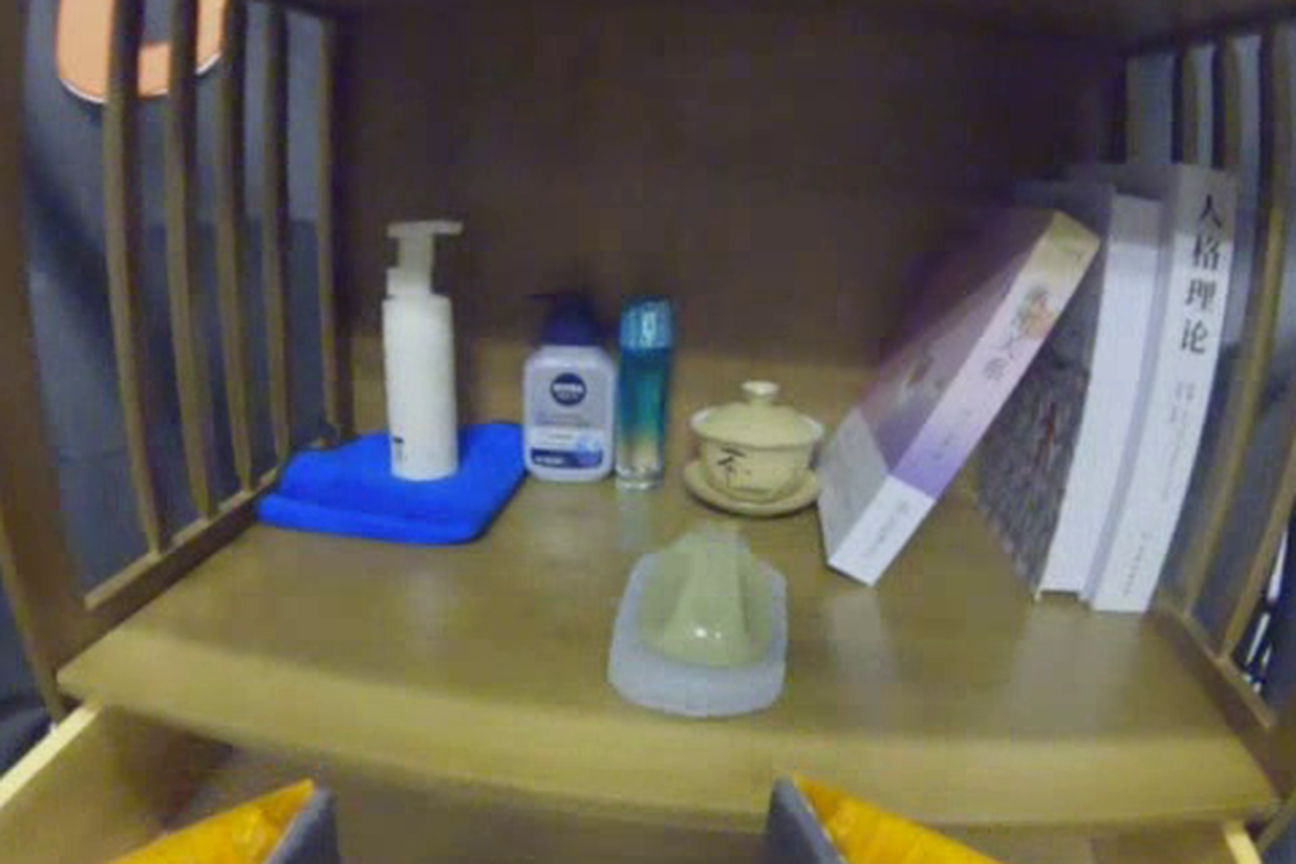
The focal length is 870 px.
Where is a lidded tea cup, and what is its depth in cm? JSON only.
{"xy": [757, 449], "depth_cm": 50.3}
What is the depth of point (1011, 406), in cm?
50.0
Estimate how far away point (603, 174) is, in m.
0.537
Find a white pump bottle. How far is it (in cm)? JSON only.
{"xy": [419, 349], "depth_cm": 52.3}
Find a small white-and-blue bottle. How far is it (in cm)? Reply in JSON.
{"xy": [565, 411], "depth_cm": 56.3}
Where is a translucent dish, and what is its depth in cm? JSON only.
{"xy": [700, 622], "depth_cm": 32.8}
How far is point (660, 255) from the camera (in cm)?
55.2
